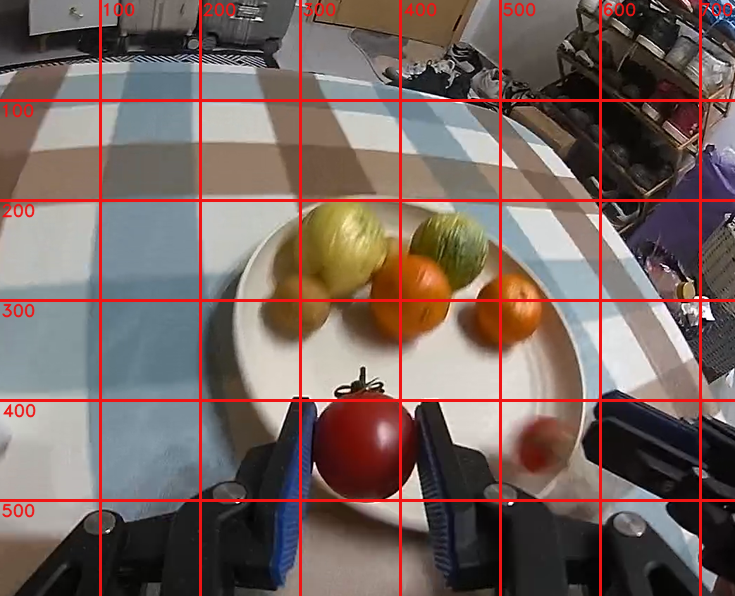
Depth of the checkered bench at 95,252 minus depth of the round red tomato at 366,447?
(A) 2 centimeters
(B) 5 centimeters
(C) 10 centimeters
C
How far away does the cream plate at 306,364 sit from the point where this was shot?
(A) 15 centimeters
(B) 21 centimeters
B
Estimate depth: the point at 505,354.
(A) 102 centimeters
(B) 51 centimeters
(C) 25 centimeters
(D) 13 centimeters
C
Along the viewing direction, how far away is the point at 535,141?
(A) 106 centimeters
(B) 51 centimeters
B
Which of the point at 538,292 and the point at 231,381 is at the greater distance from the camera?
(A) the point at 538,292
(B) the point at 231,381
A
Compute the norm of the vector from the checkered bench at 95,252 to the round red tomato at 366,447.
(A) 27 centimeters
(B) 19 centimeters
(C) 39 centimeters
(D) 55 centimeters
B
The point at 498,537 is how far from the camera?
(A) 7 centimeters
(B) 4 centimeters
A
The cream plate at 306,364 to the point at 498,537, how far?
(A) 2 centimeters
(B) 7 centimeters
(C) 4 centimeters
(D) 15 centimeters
D
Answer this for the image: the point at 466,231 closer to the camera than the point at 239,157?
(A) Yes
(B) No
A
